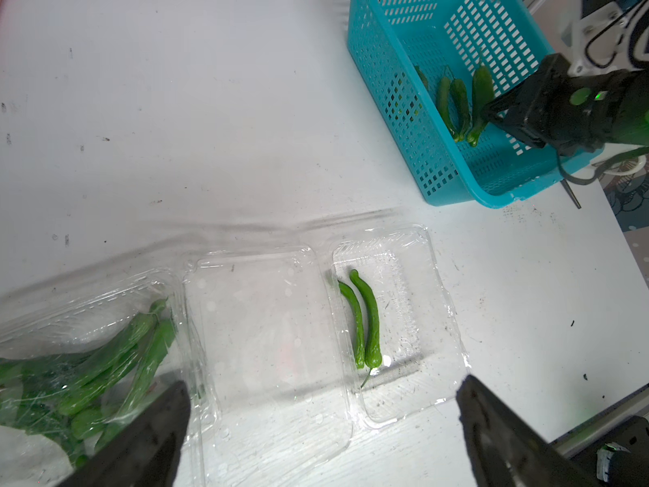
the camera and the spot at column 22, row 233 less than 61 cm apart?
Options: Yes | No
Yes
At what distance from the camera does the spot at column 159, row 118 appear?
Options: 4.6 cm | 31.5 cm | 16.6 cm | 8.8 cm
31.5 cm
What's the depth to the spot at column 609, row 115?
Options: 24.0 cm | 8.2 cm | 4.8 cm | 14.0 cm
24.0 cm
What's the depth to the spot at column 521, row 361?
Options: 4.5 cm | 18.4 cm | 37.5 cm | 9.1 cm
37.5 cm
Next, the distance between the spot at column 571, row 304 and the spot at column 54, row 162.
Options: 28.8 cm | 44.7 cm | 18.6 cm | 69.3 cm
69.3 cm
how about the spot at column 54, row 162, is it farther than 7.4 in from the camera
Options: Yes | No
Yes
